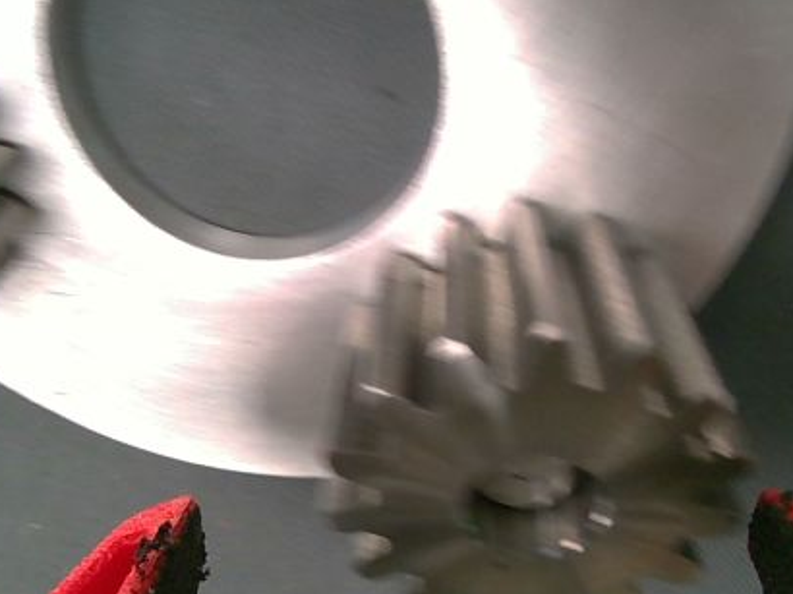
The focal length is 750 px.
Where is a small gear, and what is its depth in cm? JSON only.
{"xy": [536, 453], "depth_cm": 8.4}
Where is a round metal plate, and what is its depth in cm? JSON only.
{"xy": [631, 14], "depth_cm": 8.6}
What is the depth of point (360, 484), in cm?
8.6
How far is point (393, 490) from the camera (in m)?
0.086
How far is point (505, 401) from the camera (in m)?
0.079
